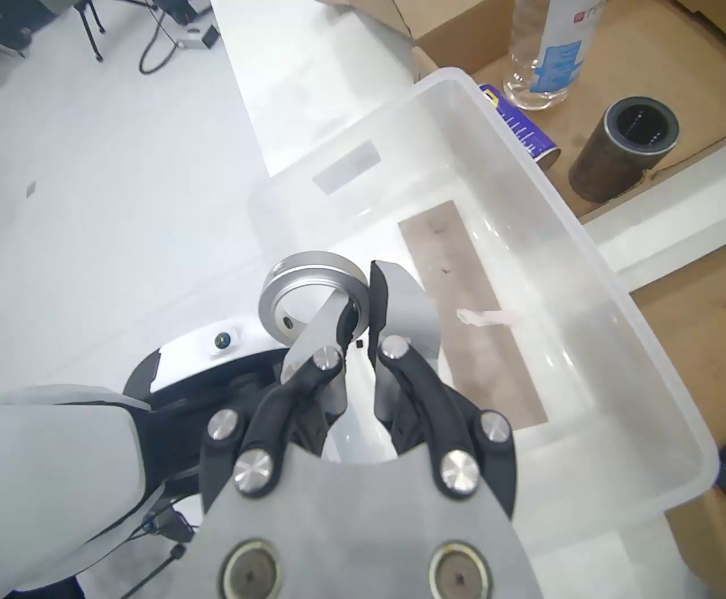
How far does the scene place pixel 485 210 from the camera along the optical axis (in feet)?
0.84

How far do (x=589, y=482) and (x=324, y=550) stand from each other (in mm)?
261

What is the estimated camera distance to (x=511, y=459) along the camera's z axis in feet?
0.21

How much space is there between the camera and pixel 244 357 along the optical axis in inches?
29.60

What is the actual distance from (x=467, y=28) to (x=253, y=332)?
76.8cm

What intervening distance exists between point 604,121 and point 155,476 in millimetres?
892

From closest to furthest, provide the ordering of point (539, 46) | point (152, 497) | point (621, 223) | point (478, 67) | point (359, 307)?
point (359, 307)
point (539, 46)
point (621, 223)
point (478, 67)
point (152, 497)

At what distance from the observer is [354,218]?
30.1 cm

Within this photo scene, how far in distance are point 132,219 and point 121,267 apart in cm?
28.4

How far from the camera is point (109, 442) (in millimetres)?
335

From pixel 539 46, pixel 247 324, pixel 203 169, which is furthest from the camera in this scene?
pixel 203 169

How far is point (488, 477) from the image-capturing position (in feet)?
0.20

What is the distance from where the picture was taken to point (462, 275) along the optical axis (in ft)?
0.84

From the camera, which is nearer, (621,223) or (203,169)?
(621,223)

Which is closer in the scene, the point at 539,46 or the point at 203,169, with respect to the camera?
the point at 539,46

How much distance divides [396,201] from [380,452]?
249mm

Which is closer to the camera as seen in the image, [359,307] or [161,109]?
[359,307]

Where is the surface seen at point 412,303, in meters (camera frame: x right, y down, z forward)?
(0.019, 0.006, 0.101)

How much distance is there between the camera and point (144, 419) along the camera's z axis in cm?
57.6

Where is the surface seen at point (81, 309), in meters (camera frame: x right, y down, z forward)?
(-1.652, 0.131, 1.490)

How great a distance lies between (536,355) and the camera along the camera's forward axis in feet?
0.74

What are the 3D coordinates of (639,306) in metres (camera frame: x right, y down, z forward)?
(0.225, 0.015, 0.209)

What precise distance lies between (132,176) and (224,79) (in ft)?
2.64
